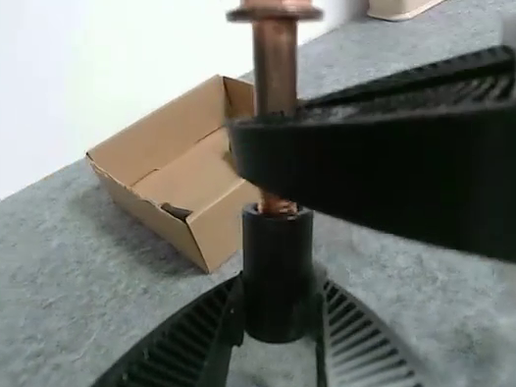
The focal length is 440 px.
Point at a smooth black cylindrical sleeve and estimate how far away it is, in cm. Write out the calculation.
Pixel: (277, 262)
Edge pixels: (242, 274), (313, 272)
Apparent span = sqrt((313 - 242)**2 + (274 - 272)**2) = 71 px
Real span ~ 1.9 cm
Depth = focal length * real span / apparent span = 440 * 1.9 / 71 = 11.8 cm
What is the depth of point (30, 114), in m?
0.429
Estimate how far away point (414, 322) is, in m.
0.250
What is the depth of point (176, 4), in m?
0.477
